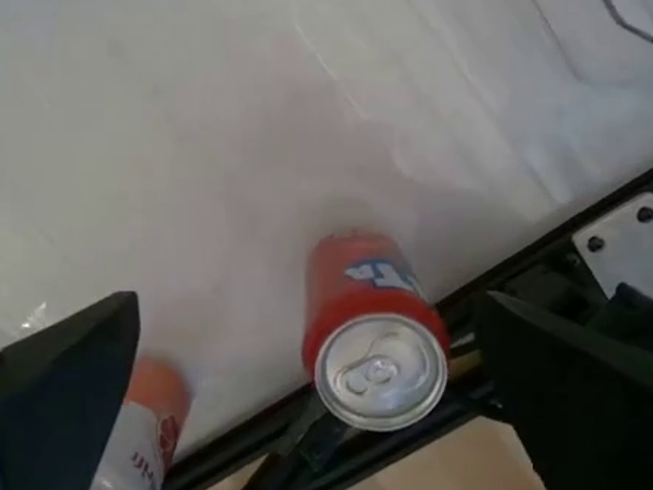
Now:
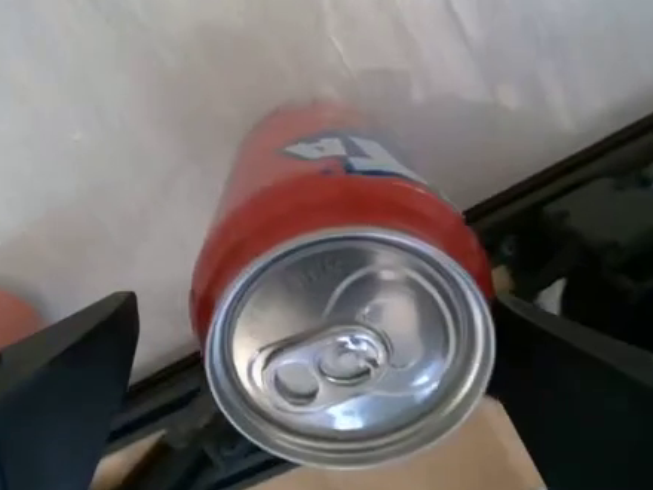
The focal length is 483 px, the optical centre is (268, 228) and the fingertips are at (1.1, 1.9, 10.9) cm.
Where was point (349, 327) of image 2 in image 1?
[380, 357]
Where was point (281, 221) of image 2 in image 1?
[344, 314]
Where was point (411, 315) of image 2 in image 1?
[408, 352]
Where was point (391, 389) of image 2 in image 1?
[400, 389]
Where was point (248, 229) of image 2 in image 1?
[329, 319]
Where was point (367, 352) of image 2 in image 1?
[388, 369]
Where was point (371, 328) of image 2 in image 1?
[390, 358]
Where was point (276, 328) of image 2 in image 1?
[346, 359]
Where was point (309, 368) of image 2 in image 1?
[362, 378]
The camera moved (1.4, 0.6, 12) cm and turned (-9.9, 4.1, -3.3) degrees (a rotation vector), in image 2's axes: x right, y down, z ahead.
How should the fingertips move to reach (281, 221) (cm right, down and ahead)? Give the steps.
In image 1: (344, 314)
Lens distortion: small, but the point shifts too little to triangulate reliably
Depth by eye ≈ 8.9 cm
Right of the camera = (x - centre x) · depth / focal length = (281 - 268) · 8.9 / 483 = 0.2 cm
Down from the camera = (y - centre y) · depth / focal length = (221 - 228) · 8.9 / 483 = -0.1 cm
From the fingertips = (right, down, depth) - fingertips = (0.2, -0.1, 8.9) - (1.1, 1.9, 10.9) = (-0.9, -2.0, -2.0) cm
Would closing now pinch that exact spot? no
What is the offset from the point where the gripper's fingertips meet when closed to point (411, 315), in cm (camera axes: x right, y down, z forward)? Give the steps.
In image 1: (408, 352)
Lens distortion: small
Without the rotation = (408, 352) rotated by (9.9, -4.1, 3.3) degrees = (363, 271)
Disparity in x = 363 - 411 = -48 px
Pixels from centre = 363 - 268 = 95 px
Depth = (focal length · move right - pixels from centre · move ahead) / disparity = (483 · 1.4 - 95 · 12) / (-48) = (676.2 - 1140) / (-48) = -463.8 / (-48) = 9.7 cm
Right of the camera = (x - centre x) · depth / focal length = (411 - 268) · 9.7 / 483 = 2.9 cm
Down from the camera = (y - centre y) · depth / focal length = (315 - 228) · 9.7 / 483 = 1.7 cm
From the fingertips = (right, down, depth) - fingertips = (2.9, 1.7, 9.7) - (1.1, 1.9, 10.9) = (1.8, -0.2, -1.2) cm
Would closing now pinch that exact spot? yes
